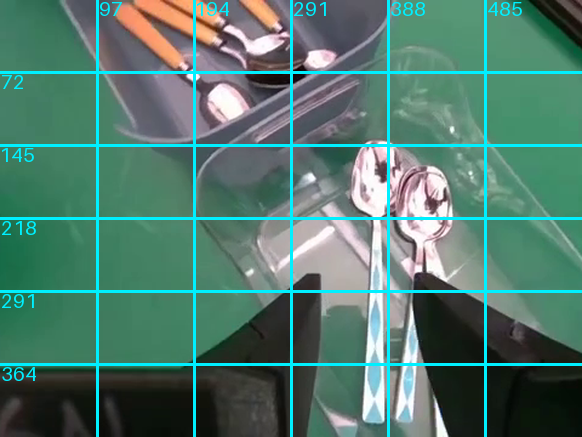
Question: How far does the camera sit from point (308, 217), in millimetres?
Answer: 308 mm

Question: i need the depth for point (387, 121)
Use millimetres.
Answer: 313 mm

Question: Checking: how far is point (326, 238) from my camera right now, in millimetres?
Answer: 302 mm

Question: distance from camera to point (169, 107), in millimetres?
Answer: 343 mm

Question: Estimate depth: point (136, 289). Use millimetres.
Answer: 312 mm

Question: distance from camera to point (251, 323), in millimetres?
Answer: 75 mm

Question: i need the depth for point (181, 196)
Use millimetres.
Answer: 327 mm

